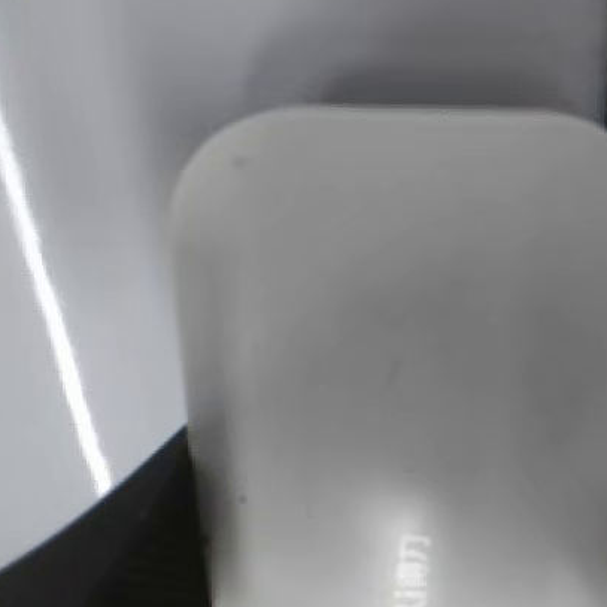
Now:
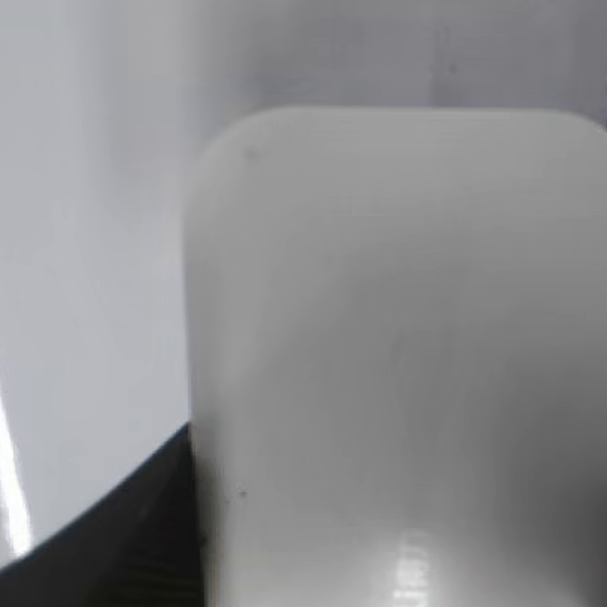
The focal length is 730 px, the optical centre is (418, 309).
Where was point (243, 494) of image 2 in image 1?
moved
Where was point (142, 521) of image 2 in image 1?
on the gripper
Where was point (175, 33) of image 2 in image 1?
out of view
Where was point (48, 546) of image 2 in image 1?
on the gripper
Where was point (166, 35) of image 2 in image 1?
out of view
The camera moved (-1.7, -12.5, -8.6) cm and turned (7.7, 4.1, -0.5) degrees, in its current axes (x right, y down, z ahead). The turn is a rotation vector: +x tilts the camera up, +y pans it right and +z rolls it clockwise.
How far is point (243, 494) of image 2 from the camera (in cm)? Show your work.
Match in image 1: it moved, so can't triangulate
Estimated depth ≈ 10.3 cm
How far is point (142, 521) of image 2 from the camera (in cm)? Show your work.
Match in image 1: it moves with the camera, so can't triangulate
Estimated depth ≈ 8.6 cm
